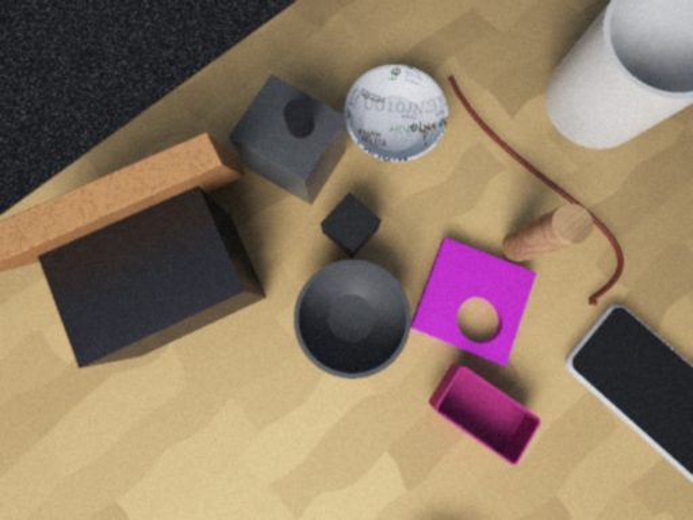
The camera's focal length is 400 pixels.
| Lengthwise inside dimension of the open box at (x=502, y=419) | 6.8 cm |
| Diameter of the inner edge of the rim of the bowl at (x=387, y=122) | 8.1 cm |
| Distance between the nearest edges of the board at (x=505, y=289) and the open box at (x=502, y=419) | 1.3 cm |
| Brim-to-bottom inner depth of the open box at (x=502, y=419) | 2.2 cm |
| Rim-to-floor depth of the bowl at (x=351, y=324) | 3.3 cm |
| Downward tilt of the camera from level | 82° |
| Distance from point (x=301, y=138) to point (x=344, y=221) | 6.8 cm |
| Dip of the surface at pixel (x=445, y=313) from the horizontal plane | 0° |
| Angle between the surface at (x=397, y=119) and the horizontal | 0° |
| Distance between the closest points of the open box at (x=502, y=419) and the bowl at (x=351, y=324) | 4.6 cm |
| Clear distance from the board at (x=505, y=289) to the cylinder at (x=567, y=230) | 0.5 cm |
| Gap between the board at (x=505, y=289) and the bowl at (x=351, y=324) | 1.3 cm |
